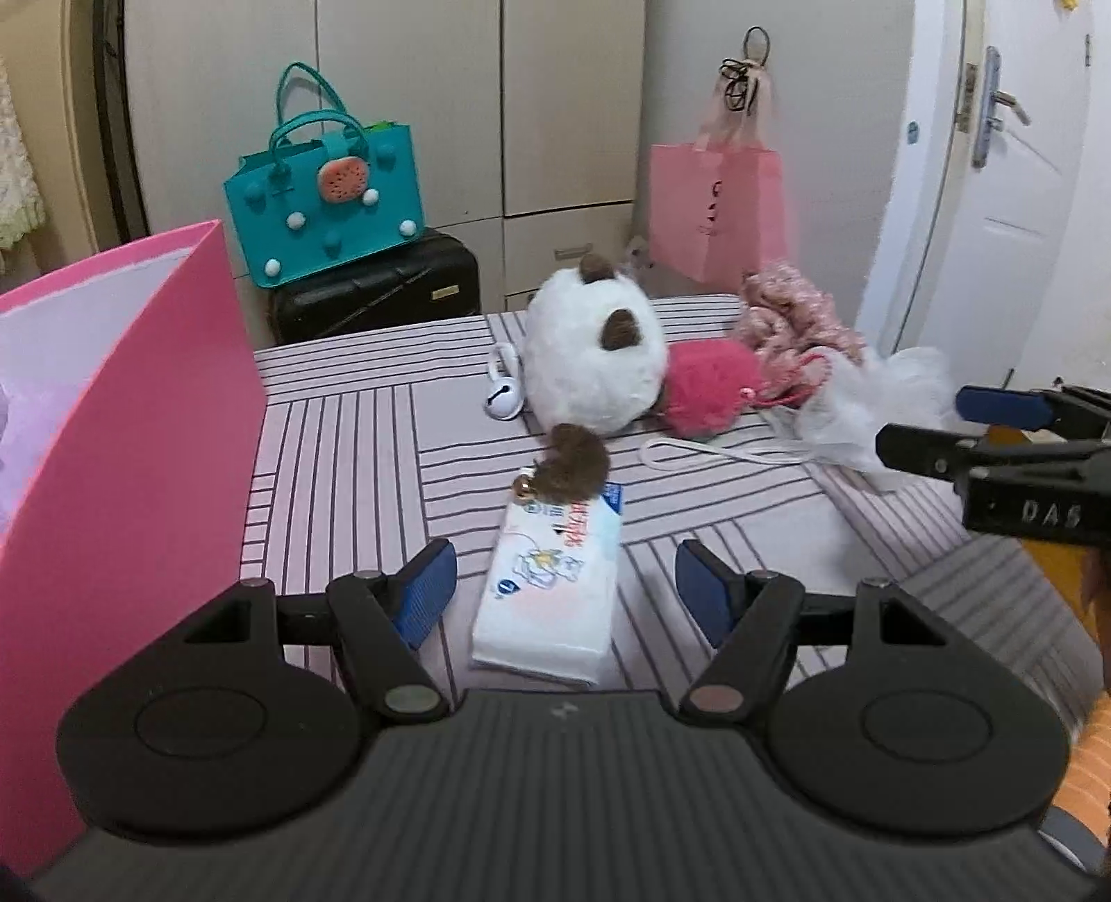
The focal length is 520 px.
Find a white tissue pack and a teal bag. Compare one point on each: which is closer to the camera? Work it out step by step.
White tissue pack: at (551, 589), depth ≈ 16.1 cm
Teal bag: at (326, 201), depth ≈ 66.8 cm
Compare the depths: 16.1 < 66.8
Answer: white tissue pack
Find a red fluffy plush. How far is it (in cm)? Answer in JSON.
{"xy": [708, 381], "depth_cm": 24.0}
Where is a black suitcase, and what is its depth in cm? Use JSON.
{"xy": [376, 291], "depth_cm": 74.8}
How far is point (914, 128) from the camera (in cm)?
52.3
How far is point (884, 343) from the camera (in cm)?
77.2
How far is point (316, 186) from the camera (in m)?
0.65
